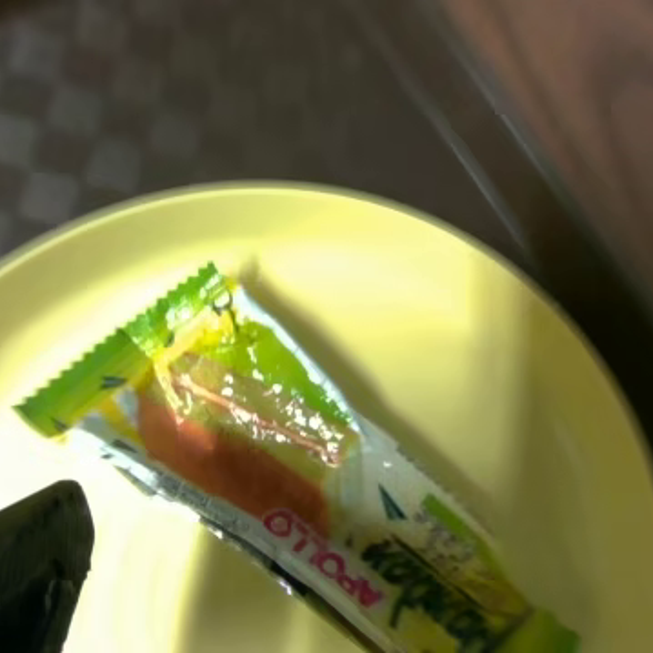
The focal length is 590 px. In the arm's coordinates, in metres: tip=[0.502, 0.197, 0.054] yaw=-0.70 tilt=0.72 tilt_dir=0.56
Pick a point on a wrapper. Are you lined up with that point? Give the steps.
Wrapper: pixel (199, 399)
Spot straight below the gripper: (326, 520)
Offset right in the image ≈ -0.030 m
Offset up in the image ≈ 0.026 m
Image right, in the arm's axes = (cos(yaw), sin(yaw)) = (cos(-0.70), sin(-0.70)) = (0.765, -0.644)
Image up, in the arm's axes = (-sin(yaw), cos(yaw)) = (0.644, 0.765)
Move = offset right × image right + offset up × image up = -0.030 × (0.765, -0.644) + 0.026 × (0.644, 0.765) = (-0.006, 0.039) m
New position = tip + move = (0.502, 0.197) + (-0.006, 0.039) = (0.496, 0.236) m
Distance to move = √((-0.006)² + 0.039²) = 0.039 m
Lined up (within 0.02 m)? 0.039 ≥ 0.02, so no
